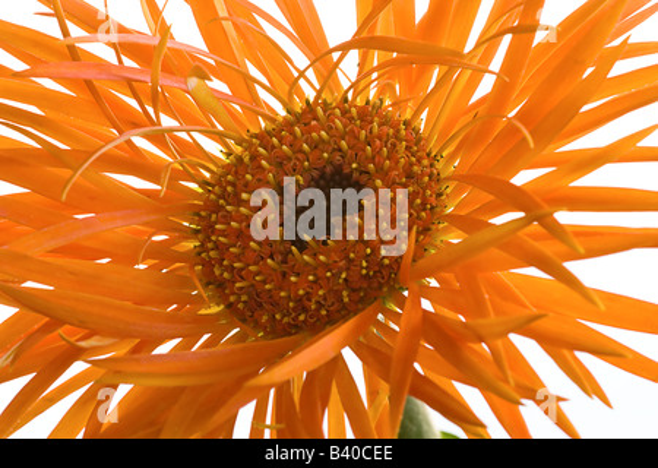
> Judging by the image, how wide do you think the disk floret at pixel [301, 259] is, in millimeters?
About 31 mm, judging by the image.
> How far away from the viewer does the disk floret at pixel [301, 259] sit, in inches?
The camera is 6 in from the disk floret at pixel [301, 259].
